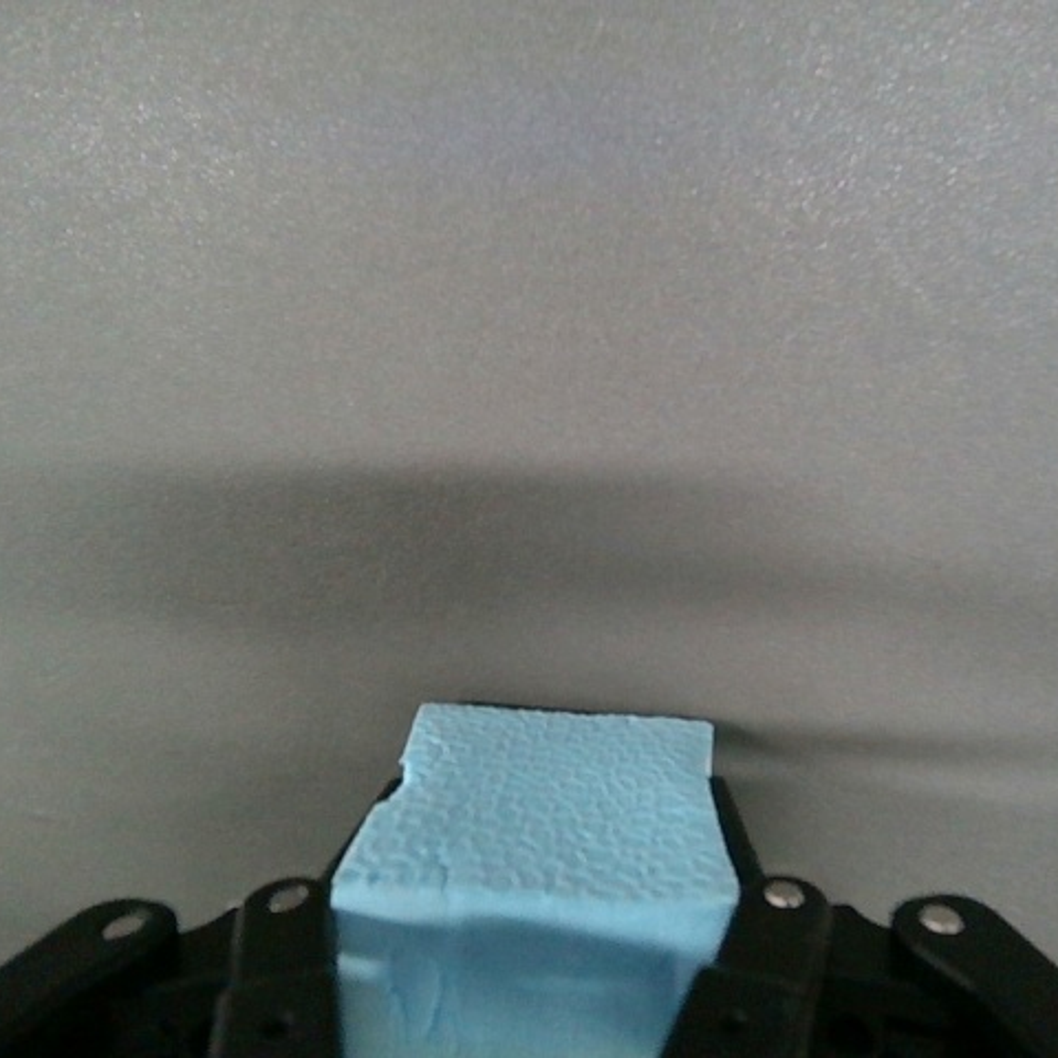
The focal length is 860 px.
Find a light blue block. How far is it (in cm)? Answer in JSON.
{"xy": [536, 893], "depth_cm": 10.8}
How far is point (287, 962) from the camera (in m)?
0.10
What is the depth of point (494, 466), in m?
0.16
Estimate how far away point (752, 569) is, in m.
0.16
